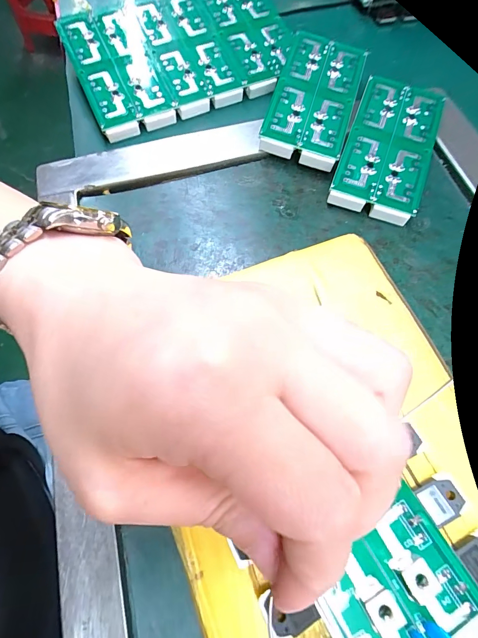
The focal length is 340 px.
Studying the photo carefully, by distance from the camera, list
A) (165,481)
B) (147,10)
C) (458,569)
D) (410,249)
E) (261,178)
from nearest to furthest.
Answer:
(165,481)
(458,569)
(410,249)
(261,178)
(147,10)

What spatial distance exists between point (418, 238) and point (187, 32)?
0.775 feet

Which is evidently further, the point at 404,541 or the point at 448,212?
the point at 448,212

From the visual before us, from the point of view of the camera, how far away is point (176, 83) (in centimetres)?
24.7

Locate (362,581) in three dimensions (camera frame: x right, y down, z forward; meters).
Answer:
(0.045, 0.096, 0.126)

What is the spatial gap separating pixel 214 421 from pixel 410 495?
10.9cm

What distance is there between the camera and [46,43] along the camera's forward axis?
1521 millimetres

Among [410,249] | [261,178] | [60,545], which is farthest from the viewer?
[261,178]

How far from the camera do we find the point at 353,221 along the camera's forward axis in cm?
22.0

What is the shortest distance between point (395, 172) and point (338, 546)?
21.6 cm

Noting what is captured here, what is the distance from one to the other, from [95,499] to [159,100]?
0.250 m

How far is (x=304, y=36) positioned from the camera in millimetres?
252

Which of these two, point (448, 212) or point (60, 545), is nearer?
point (60, 545)

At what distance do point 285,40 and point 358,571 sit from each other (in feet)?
1.105

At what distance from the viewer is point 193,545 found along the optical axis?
13.8 cm

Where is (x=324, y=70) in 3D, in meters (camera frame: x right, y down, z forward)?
(0.061, -0.176, 0.244)

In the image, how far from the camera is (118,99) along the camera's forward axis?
239 mm

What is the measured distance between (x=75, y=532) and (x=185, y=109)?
0.260m

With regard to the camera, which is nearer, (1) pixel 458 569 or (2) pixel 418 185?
(1) pixel 458 569

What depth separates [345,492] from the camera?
0.076m

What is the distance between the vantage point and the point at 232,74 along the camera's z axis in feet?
0.829

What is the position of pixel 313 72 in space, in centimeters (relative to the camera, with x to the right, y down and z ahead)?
(5.3, -17.6, 24.5)

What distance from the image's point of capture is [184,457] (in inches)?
2.95
